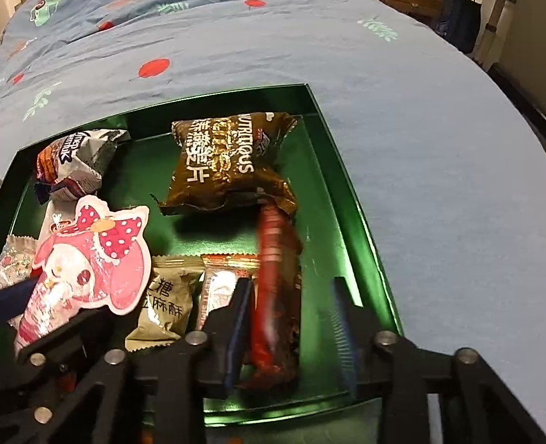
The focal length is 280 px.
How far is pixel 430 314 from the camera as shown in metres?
0.133

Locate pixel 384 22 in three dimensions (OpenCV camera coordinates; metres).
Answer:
(0.187, -0.345, 0.361)

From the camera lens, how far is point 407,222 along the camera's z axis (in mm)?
164

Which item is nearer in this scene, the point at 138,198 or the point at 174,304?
the point at 174,304

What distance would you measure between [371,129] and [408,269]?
0.121 m

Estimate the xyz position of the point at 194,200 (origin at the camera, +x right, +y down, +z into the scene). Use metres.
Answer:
(-0.044, -0.012, 0.151)

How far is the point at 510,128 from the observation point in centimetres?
22.2

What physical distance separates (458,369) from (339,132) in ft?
0.612

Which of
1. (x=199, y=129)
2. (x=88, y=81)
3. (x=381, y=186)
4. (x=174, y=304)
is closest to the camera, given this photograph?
(x=174, y=304)

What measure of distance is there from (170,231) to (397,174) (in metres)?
0.161

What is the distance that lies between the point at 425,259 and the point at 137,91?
0.313 meters

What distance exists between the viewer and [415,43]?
12.42 inches

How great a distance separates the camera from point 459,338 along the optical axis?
12.3 cm

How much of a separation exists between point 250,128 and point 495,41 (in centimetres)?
170.8

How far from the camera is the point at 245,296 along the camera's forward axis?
107 millimetres

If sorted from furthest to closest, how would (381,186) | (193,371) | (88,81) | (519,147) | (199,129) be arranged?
(88,81) > (519,147) > (381,186) > (199,129) > (193,371)

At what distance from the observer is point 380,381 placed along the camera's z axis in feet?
0.210

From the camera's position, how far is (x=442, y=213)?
166 mm

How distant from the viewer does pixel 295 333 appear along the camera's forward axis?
12.9 cm

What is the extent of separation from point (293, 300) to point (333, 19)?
17.44 inches

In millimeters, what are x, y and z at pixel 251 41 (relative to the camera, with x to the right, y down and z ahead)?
(-32, -234, 306)

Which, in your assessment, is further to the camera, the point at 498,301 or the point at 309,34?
the point at 309,34
